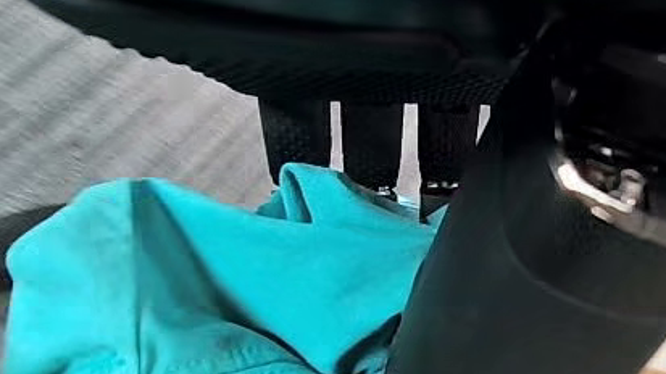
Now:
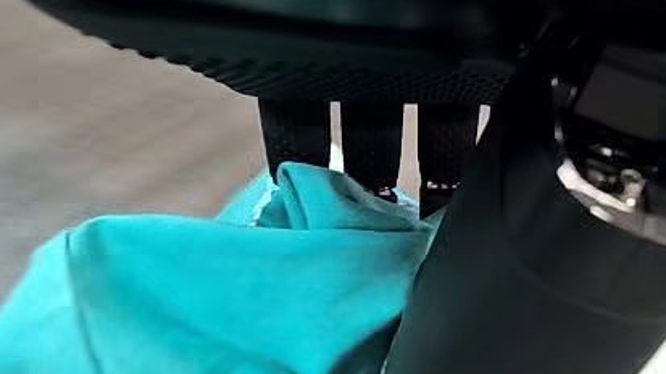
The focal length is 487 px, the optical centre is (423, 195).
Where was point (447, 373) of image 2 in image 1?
on the gripper
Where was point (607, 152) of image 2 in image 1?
on the gripper
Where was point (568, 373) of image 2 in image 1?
on the gripper
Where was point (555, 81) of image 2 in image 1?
on the gripper
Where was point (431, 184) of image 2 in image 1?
on the gripper
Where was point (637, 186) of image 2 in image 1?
on the gripper
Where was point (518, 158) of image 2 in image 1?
on the gripper
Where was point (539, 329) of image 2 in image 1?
on the gripper
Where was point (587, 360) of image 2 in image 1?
on the gripper
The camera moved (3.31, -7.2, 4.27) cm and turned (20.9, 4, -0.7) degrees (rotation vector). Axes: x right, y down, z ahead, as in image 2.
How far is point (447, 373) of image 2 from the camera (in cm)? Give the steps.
In image 1: it moves with the camera, so can't triangulate
Estimated depth ≈ 8.3 cm
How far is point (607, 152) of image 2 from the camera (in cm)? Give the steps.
In image 1: it moves with the camera, so can't triangulate
Estimated depth ≈ 6.5 cm
